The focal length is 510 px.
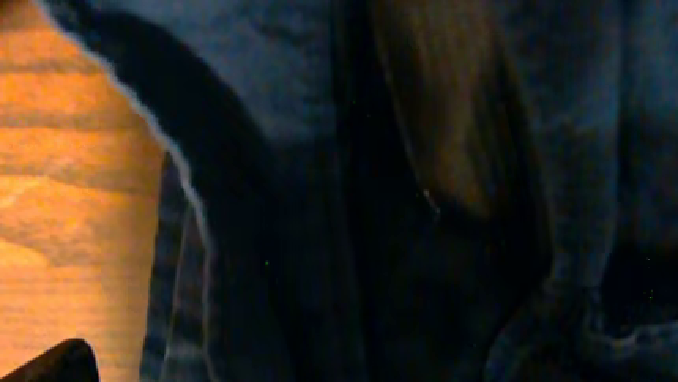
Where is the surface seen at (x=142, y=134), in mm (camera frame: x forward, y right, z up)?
(112, -44, 13)

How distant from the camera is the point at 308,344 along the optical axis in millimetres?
99

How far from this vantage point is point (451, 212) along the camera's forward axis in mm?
100

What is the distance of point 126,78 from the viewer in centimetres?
8.6

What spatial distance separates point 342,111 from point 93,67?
2.38 inches

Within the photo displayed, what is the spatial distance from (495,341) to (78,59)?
108mm

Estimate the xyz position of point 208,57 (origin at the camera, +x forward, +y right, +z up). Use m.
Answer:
(0.089, -0.023, 0.024)

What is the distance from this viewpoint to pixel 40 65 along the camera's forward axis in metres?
0.11

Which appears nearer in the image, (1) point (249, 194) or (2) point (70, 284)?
(1) point (249, 194)

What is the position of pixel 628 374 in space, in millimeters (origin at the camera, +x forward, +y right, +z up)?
(95, 52, -33)

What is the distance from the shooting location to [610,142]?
0.293ft

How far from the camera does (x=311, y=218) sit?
0.10 meters

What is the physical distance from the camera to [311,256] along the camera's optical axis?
3.84 inches

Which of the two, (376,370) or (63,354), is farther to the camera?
(376,370)

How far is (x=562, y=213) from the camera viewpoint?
92mm

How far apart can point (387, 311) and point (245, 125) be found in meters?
0.04

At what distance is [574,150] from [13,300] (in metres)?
0.13

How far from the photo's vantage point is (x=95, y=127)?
11.3cm

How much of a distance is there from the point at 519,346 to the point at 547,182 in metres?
0.03

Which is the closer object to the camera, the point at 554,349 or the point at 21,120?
the point at 554,349

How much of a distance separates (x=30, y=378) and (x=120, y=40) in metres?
0.06
